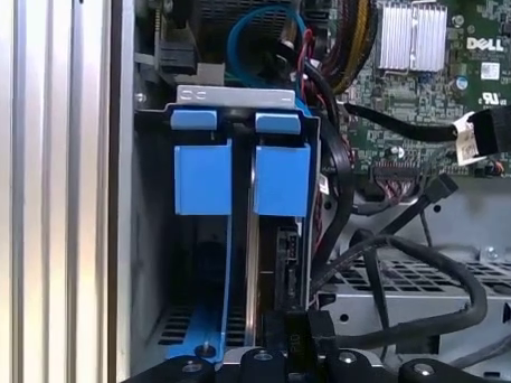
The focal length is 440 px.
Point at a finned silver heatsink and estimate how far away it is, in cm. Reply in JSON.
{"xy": [412, 45], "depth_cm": 29.4}
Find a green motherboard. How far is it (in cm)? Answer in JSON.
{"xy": [486, 73], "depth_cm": 30.3}
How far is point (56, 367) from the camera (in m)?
0.321
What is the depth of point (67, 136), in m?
0.311
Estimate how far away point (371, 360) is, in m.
0.119
